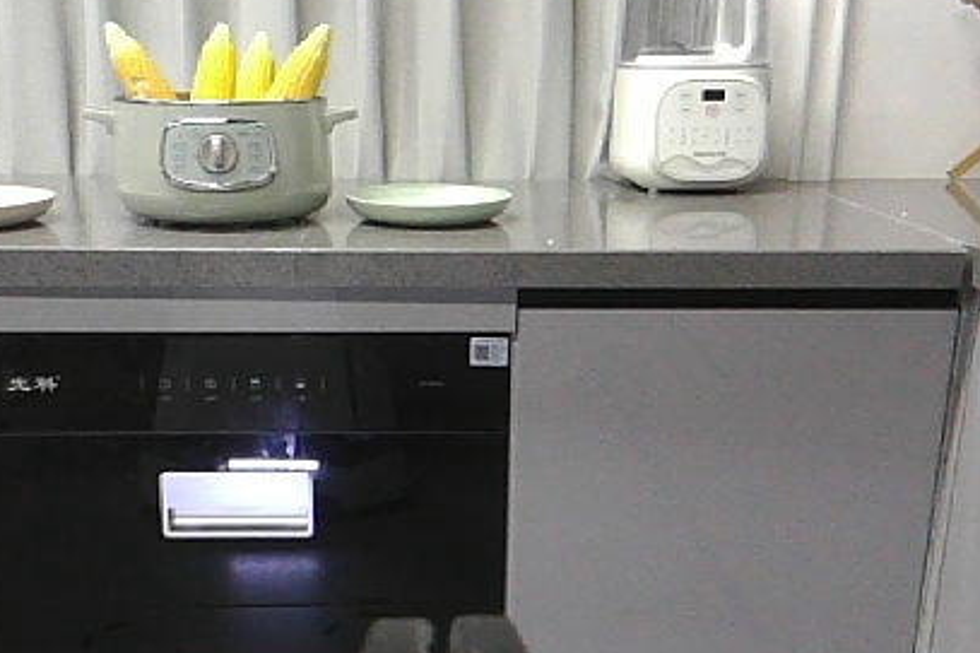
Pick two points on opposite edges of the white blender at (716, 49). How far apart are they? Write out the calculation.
True size: about 20.7 cm
Edge pixels: (623, 44), (767, 53)
Size in the image = sqrt((767 - 623)^2 + (53 - 44)^2) = 144 px
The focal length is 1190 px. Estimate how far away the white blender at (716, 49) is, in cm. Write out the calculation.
Distance = focal length * true size / size in the image = 1190 * 20.7 / 144 = 171.1 cm
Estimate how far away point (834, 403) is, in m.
1.257
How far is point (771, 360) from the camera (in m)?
1.241
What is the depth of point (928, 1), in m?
1.732
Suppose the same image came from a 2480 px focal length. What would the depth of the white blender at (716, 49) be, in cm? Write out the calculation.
Distance = focal length * true size / size in the image = 2480 * 20.7 / 144 = 356.5 cm
